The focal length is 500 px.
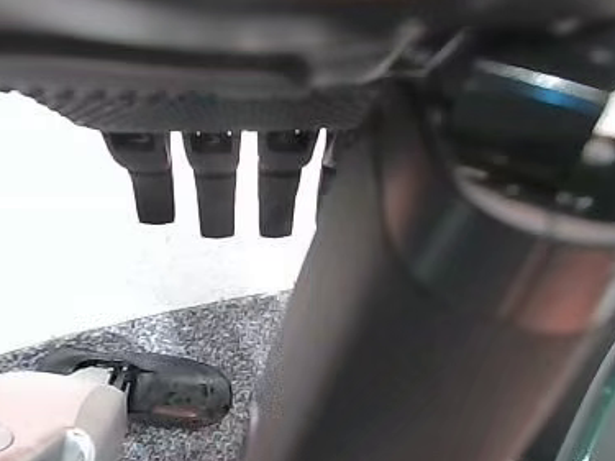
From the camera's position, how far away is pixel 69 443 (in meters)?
0.226

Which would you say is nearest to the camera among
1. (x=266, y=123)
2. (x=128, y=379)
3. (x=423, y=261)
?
(x=423, y=261)

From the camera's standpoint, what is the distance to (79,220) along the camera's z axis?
516mm

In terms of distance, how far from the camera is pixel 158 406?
1.551ft

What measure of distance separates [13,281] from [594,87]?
0.553 meters

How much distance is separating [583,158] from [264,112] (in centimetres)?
4.0

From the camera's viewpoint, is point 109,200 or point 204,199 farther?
point 109,200

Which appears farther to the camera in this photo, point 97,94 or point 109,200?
point 109,200

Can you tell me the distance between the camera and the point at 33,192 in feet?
1.666

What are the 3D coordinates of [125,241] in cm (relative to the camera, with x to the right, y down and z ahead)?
(-20.2, 1.4, 52.5)

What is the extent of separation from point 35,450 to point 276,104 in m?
0.209

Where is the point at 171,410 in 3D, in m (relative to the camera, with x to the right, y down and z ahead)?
(-0.138, 0.184, 0.478)

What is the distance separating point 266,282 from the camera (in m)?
0.567

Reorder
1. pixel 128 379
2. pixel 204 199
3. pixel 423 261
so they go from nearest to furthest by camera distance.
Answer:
pixel 423 261, pixel 204 199, pixel 128 379

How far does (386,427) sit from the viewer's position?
64 mm

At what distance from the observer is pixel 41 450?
203 mm

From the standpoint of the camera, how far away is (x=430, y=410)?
6.2 cm

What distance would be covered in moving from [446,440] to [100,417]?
0.272m

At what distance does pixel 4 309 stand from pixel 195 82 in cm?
52.6

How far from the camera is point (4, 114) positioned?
1.692 feet

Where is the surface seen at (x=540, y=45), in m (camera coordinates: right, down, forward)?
(0.024, -0.019, 0.056)

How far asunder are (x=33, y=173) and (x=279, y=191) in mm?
455

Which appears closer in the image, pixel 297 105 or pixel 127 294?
pixel 297 105
